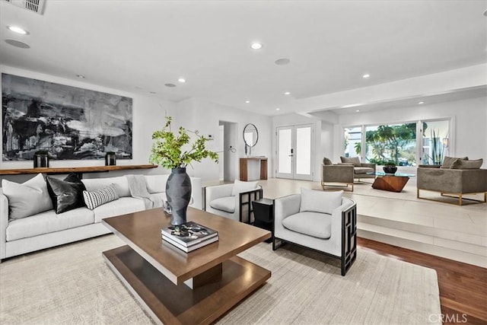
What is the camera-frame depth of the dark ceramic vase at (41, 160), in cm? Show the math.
Edge pixels: (41, 151), (41, 168)
True size parallel to the image plane ≈ 31.6 cm
Apparent size = 168 - 151 = 17 px
Focal length ≈ 220 px
Depth = focal length * true size / apparent size = 220 * 31.6 / 17 = 408.9 cm
